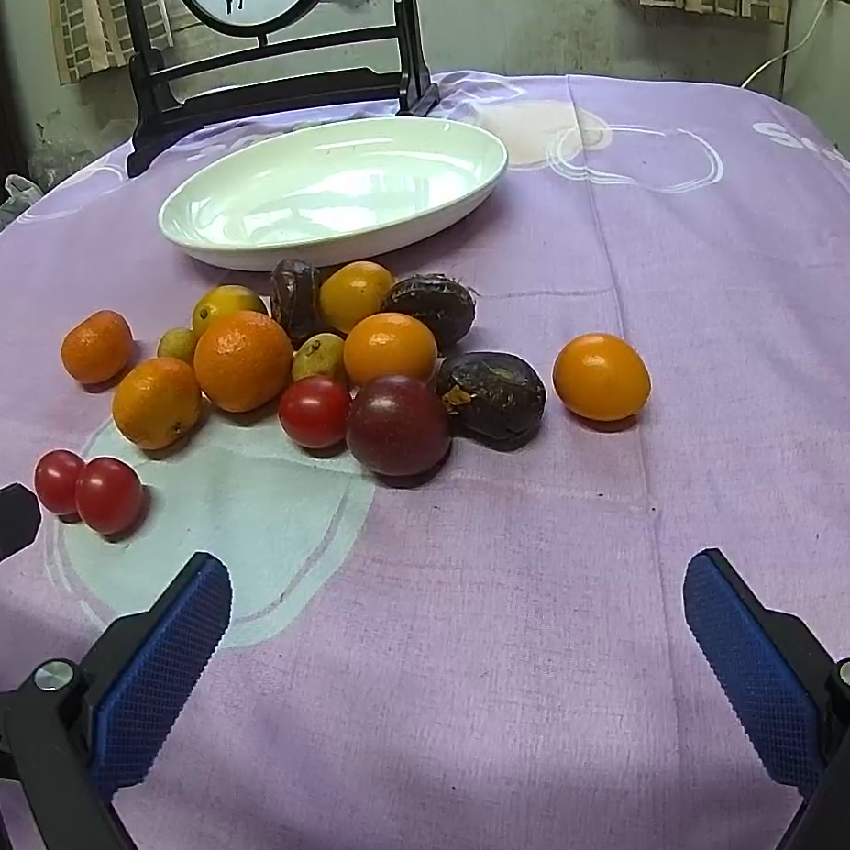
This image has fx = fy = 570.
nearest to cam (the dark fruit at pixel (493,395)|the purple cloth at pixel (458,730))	the purple cloth
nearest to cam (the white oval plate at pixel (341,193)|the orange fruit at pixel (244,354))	the orange fruit
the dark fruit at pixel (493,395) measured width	1.7 in
